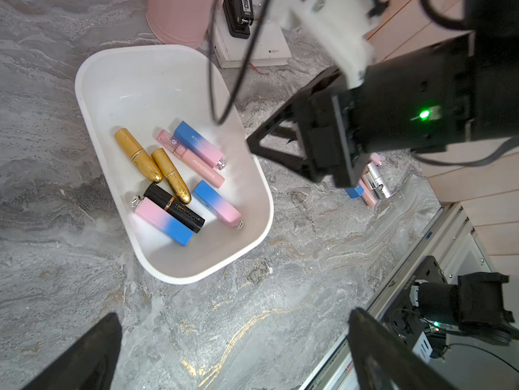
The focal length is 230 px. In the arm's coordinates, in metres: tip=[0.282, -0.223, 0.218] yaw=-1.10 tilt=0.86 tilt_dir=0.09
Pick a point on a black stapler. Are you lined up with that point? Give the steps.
Black stapler: pixel (237, 1)
Spot straight below the gripper: (166, 285)
Offset right in the picture ~ 0.066 m
Offset up in the picture ~ 0.385 m
Picture right, in the arm's axes = (cos(yaw), sin(yaw)) = (cos(-1.10), sin(-1.10)) = (0.454, -0.891)
Picture up, in the arm's axes = (-sin(yaw), cos(yaw)) = (0.891, 0.454)
Move = offset right * picture right + offset up * picture up = 0.066 * (0.454, -0.891) + 0.385 * (0.891, 0.454) = (0.373, 0.116) m
Target = tip + move = (0.282, -0.223) + (0.373, 0.116) = (0.655, -0.107) m
Distance to move = sqrt(0.373**2 + 0.116**2) = 0.391 m
Lined up (within 0.02 m)? 0.391 >= 0.02, so no
